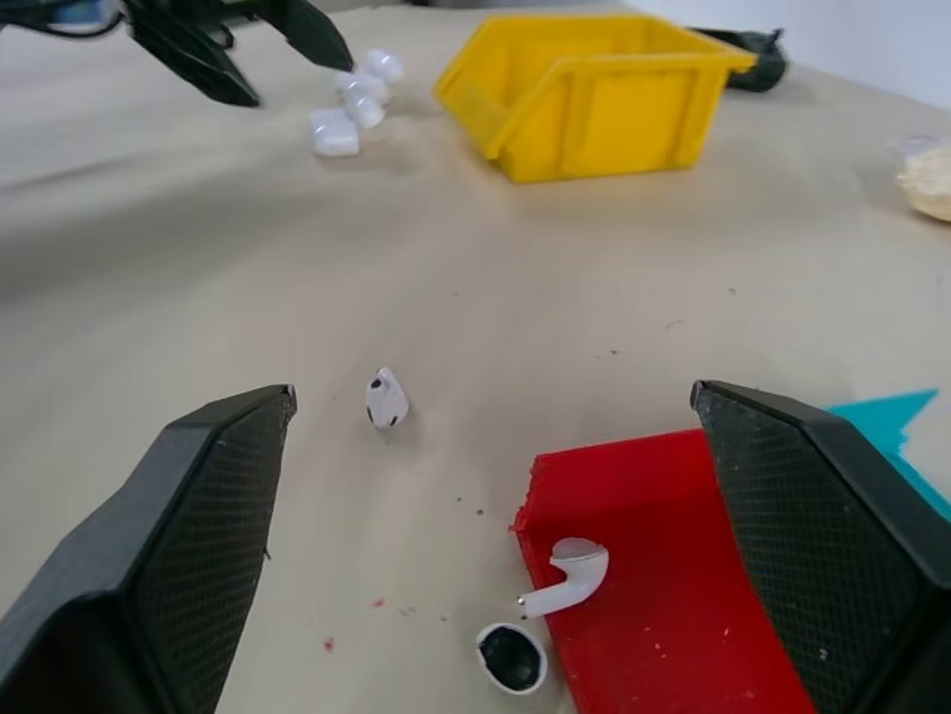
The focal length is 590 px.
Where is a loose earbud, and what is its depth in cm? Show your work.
Position in the image: (387, 399)
Edge pixels: (373, 378), (396, 425)
Apparent size = √((396 - 373)² + (425 - 378)²) = 52 px
Actual size ≈ 2.1 cm
Depth = focal length × actual size / apparent size = 590 × 2.1 / 52 = 23.8 cm
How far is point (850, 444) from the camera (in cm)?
7.0
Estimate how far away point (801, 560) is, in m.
0.07
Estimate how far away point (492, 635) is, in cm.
16.2
